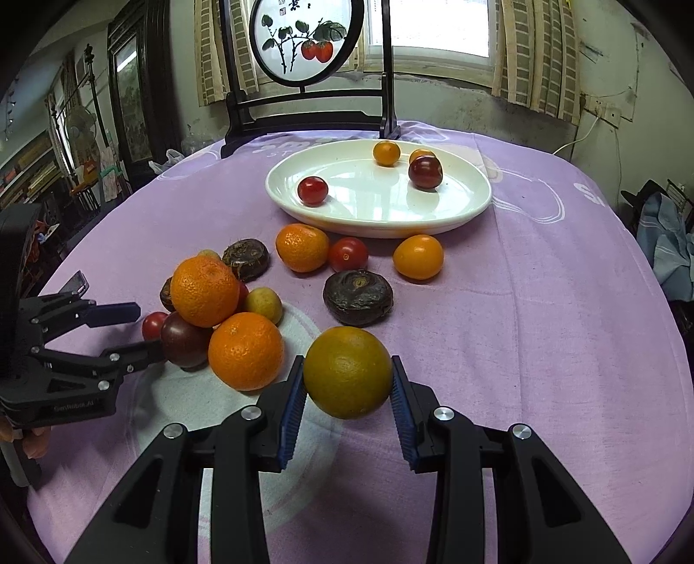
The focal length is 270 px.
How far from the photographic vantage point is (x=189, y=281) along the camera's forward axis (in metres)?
0.133

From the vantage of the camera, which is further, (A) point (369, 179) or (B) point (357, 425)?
(A) point (369, 179)

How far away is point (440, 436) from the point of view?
0.228ft

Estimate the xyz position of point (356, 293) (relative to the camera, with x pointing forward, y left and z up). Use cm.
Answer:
(17.2, -0.6, 0.2)

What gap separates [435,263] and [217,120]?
1547 millimetres

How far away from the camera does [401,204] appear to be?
0.271 metres

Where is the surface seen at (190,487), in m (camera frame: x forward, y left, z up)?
(0.050, 0.044, -0.053)

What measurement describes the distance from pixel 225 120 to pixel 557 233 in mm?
1544

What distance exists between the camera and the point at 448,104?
0.792 meters

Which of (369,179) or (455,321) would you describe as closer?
(455,321)

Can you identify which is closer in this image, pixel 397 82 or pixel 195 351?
pixel 195 351

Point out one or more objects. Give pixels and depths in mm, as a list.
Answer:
- purple tablecloth (542,304): 175 mm
- white oval plate (469,213): 202 mm
- yellow-green round fruit (347,372): 96 mm
- black wooden screen stand (302,117): 453 mm

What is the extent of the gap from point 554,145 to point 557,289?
101.7cm

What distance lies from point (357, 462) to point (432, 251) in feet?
0.485

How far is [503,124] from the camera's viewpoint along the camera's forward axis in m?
0.755

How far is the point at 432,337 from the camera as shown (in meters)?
0.168

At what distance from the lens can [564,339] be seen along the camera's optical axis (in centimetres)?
15.1

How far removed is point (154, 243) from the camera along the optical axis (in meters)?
0.270
